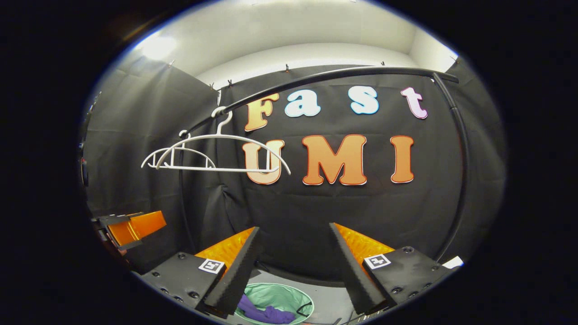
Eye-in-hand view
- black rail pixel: [325, 76]
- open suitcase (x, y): no open suitcase visible
